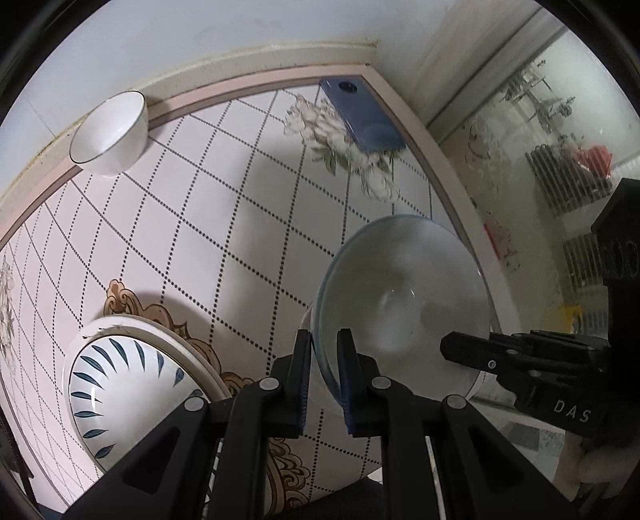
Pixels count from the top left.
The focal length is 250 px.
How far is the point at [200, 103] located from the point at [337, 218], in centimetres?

About 26.1 centimetres, straight-line.

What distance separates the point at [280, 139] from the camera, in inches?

Its depth is about 10.5 inches.

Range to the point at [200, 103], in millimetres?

256 millimetres or so.

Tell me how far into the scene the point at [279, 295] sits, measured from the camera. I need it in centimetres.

Estimated at 23.6 centimetres.

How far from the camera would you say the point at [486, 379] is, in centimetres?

I'd say 28.0 centimetres.

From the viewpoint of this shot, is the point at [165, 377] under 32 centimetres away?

yep

